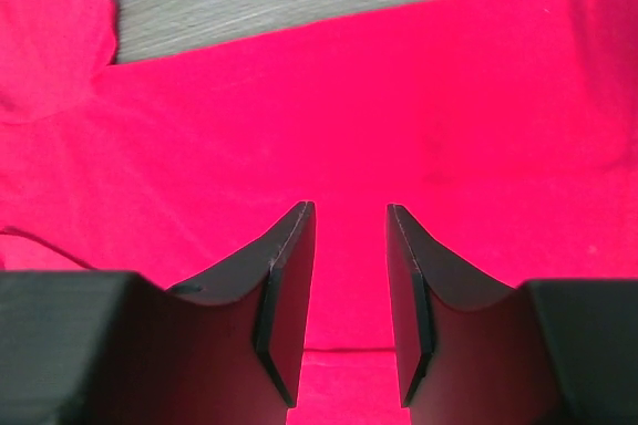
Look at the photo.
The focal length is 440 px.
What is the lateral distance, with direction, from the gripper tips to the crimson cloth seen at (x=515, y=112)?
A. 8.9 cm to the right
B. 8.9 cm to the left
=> A
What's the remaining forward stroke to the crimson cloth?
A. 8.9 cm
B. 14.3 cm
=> A
